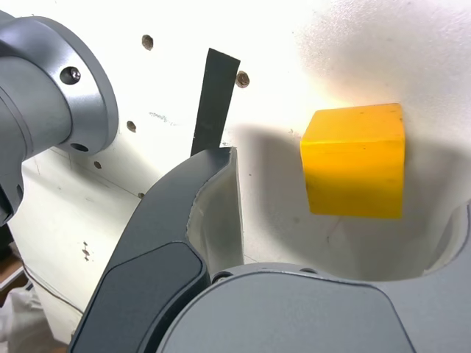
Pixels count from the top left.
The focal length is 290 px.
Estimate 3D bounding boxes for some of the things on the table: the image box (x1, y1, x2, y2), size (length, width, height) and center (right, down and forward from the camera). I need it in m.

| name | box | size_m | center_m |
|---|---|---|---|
| yellow cube | [300, 104, 405, 218] | [0.040, 0.039, 0.040] | [0.058, -0.009, 0.139] |

